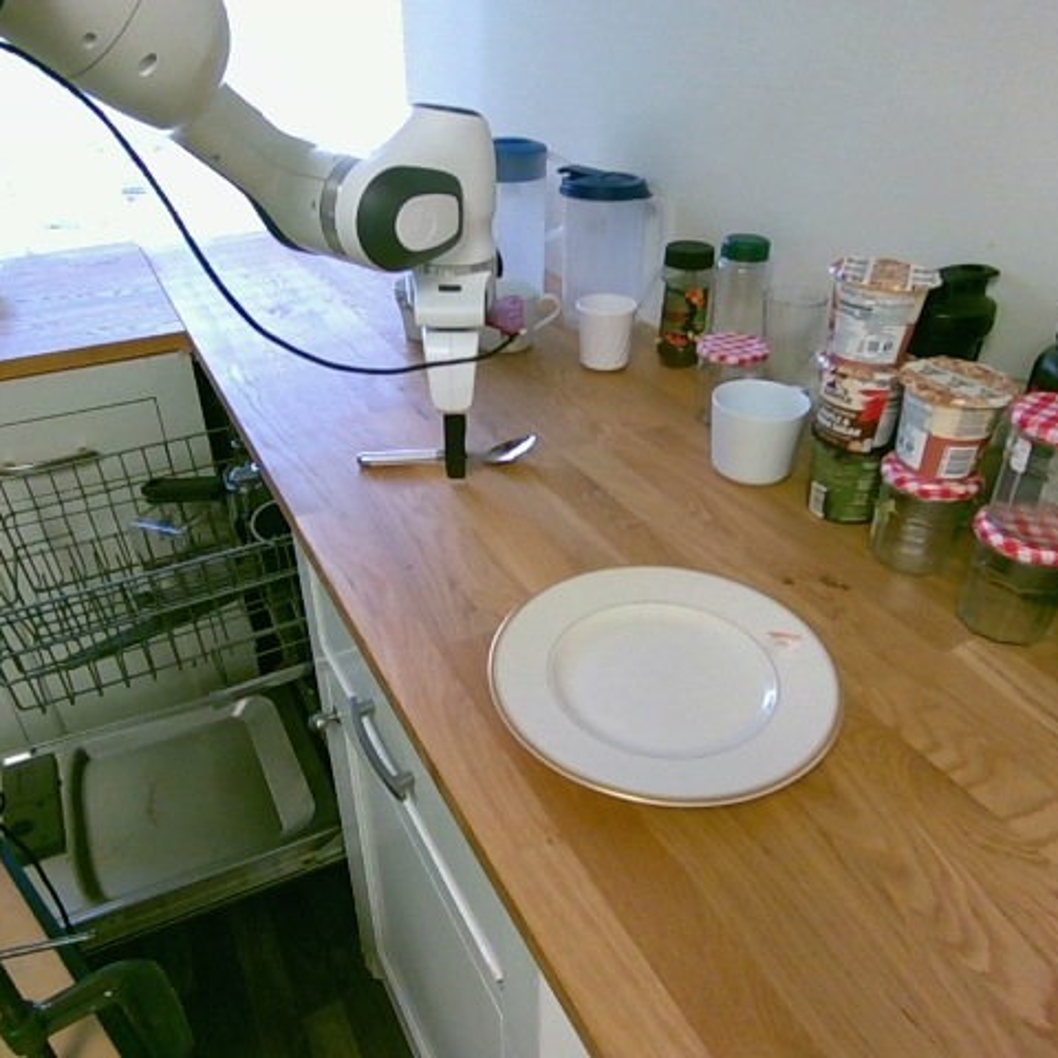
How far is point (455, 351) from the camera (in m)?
0.773
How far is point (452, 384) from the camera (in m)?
0.784
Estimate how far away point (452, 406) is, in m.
0.795
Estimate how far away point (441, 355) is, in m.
0.773
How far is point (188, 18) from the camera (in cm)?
51.1
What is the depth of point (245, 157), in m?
0.701
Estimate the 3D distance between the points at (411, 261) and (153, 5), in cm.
26.5
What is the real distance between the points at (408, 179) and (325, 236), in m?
0.090
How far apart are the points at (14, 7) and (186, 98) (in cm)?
10.0
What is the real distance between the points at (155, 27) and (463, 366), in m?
0.353
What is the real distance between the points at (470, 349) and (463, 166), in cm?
15.5
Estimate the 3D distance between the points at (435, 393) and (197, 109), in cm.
30.4
